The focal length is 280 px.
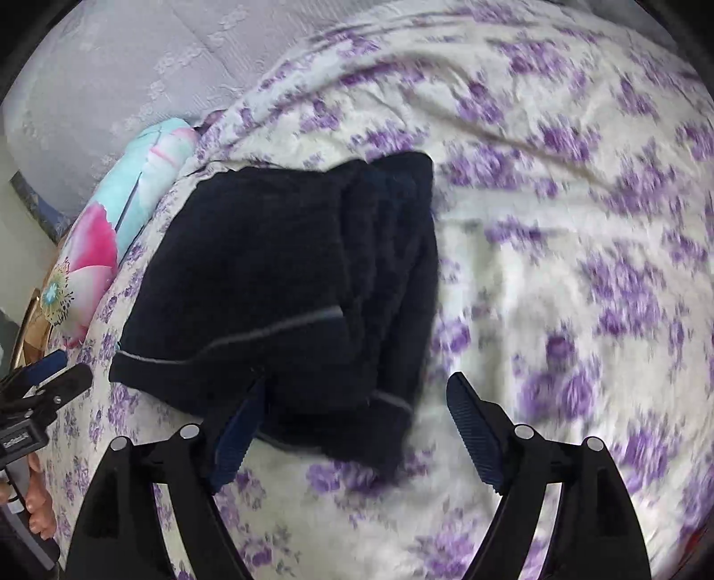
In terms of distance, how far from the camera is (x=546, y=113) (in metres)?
0.13

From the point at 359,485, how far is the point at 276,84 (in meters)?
0.36

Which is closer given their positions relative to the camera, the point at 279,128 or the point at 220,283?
the point at 220,283

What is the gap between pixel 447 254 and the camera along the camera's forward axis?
157 mm

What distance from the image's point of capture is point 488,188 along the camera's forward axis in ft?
0.54

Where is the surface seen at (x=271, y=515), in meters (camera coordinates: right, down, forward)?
(-0.046, 0.111, 0.108)

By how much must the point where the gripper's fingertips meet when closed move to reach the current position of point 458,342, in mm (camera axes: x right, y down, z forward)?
(48, -17, 1)

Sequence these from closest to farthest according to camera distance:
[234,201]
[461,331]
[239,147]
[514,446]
[514,446]
[461,331]
[234,201]
[239,147]

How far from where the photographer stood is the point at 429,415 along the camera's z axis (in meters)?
0.12

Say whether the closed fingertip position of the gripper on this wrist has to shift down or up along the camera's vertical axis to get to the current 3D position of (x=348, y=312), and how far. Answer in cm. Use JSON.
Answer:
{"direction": "up", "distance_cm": 3.3}

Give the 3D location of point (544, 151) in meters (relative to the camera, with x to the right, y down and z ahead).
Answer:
(0.139, -0.114, 0.148)

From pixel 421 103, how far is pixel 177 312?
24.4 centimetres

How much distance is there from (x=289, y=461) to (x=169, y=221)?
350 mm

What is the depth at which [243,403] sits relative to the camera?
0.08 m

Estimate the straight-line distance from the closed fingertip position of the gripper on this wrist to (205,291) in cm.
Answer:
10.4

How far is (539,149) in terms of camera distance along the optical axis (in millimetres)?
148

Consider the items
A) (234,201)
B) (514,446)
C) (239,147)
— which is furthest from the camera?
(239,147)

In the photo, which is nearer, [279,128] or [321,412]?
[321,412]

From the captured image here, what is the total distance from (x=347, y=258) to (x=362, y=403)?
0.196 ft

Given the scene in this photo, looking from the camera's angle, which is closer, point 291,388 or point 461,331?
point 291,388

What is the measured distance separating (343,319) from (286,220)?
0.212ft

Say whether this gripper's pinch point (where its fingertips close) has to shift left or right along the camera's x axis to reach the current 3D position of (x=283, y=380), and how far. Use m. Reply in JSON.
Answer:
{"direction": "left", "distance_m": 0.033}

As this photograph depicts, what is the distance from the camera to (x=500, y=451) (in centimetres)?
6.4

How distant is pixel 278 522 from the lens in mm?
105

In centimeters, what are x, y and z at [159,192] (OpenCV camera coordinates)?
(-33.8, -18.8, 34.8)

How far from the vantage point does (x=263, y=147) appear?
25.6 cm

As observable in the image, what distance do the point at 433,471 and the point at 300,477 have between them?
65mm
